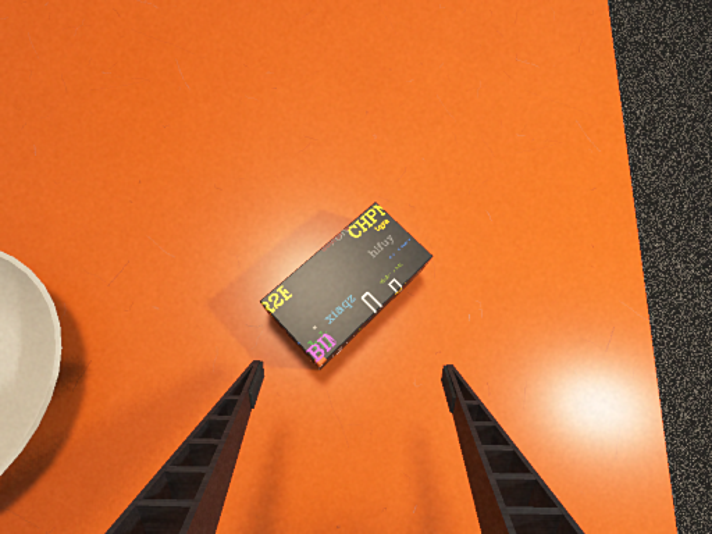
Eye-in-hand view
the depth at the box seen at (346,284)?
238 mm.
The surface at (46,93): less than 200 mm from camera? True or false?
False.
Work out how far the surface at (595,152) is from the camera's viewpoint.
329 mm.
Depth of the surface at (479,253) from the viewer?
291 mm.
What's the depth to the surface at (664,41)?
1698 mm.
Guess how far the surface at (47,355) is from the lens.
232 mm.
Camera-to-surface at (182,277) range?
268 mm.
